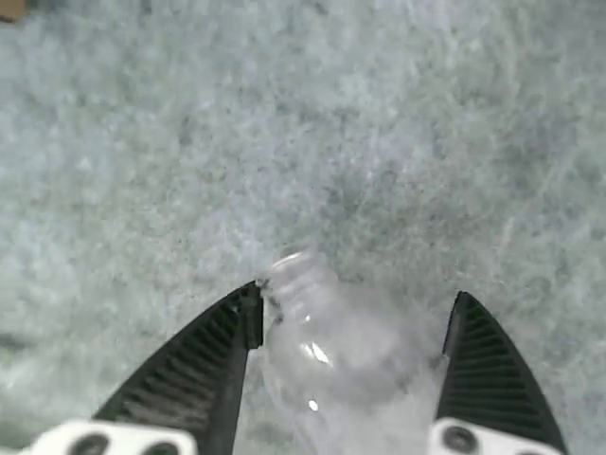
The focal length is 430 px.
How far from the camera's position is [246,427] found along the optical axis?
14.9cm

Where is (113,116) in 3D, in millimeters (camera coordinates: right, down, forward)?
(-56, -31, 119)

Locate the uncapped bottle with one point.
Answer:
(322,351)

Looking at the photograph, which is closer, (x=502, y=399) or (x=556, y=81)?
(x=502, y=399)

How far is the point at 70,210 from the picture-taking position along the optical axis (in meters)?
0.125

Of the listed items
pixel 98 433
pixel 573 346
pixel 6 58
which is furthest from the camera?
pixel 573 346

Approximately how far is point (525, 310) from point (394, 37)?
97 mm

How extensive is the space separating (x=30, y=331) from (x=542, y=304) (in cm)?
16.5

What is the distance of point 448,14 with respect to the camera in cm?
11.8

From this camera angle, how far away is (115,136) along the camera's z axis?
0.121 m

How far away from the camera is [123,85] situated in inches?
4.62

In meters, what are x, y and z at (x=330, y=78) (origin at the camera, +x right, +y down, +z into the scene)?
(0.005, -0.042, 0.121)

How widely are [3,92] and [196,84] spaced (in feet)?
0.171

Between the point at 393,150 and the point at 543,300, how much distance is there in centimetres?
7.3

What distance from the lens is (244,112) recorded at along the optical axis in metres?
0.122

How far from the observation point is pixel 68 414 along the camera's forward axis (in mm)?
142

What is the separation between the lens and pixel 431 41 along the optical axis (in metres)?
0.120

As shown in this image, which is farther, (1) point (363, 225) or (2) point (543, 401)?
(1) point (363, 225)
